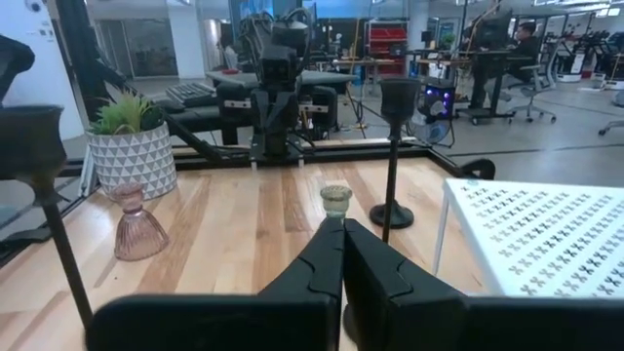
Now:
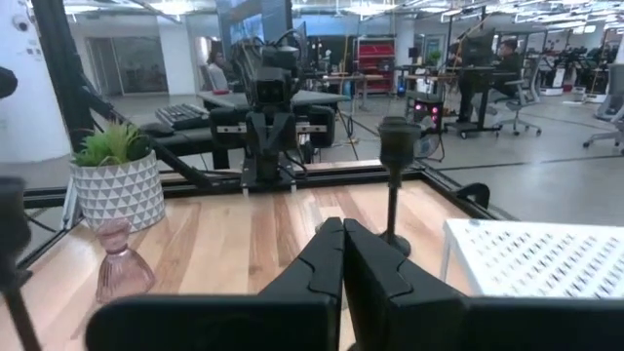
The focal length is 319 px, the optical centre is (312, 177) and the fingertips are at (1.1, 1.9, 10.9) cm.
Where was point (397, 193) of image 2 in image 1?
[396, 154]
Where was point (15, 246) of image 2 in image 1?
[54, 165]
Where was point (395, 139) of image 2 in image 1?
[395, 91]
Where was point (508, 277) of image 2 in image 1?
[507, 235]
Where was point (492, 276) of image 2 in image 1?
[492, 234]
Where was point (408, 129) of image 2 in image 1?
[409, 82]
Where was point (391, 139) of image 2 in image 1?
[391, 91]
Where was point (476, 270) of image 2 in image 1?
[474, 226]
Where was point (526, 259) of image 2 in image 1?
[523, 215]
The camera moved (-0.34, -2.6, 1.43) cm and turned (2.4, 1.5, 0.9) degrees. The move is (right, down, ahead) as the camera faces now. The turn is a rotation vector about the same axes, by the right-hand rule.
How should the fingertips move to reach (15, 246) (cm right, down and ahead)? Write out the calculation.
In image 1: (54, 165)
Lens distortion: small
With the camera's turn undone = (54, 165) rotated by (-2.4, -1.5, -0.9) degrees = (40, 182)
Parallax in y = 182 - 246 = -64 px
Pixels from centre = 182 - 177 = 5 px
Depth = (focal length × move down - pixels from centre × move ahead) / parallax = (319 × (-2.6) - 5 × 1.43) / (-64) = (-829.4 - 7.15) / (-64) = -836.55 / (-64) = 13.1 cm
Right of the camera = (x - centre x) × depth / focal length = (15 - 312) × 13.1 / 319 = -12.2 cm
Down from the camera = (y - centre y) × depth / focal length = (246 - 177) × 13.1 / 319 = 2.8 cm
From the fingertips = (right, down, depth) - fingertips = (-12.2, 2.8, 13.1) - (1.1, 1.9, 10.9) = (-13.3, 0.9, 2.2) cm
Between the fingers? no
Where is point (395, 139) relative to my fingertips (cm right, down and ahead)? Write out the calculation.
In image 1: (395, 91)
Lens distortion: small
With the camera's turn undone = (395, 91) rotated by (-2.4, -1.5, -0.9) degrees = (384, 104)
Parallax in y = 104 - 139 = -35 px
Pixels from centre = 104 - 177 = -73 px
Depth = (focal length × move down - pixels from centre × move ahead) / parallax = (319 × (-2.6) - (-73) × 1.43) / (-35) = (-829.4 - (-104.39)) / (-35) = -725.01 / (-35) = 20.7 cm
Right of the camera = (x - centre x) × depth / focal length = (395 - 312) × 20.7 / 319 = 5.4 cm
Down from the camera = (y - centre y) × depth / focal length = (139 - 177) × 20.7 / 319 = -2.5 cm
From the fingertips = (right, down, depth) - fingertips = (5.4, -2.5, 20.7) - (1.1, 1.9, 10.9) = (4.3, -4.4, 9.8) cm
Between the fingers? no
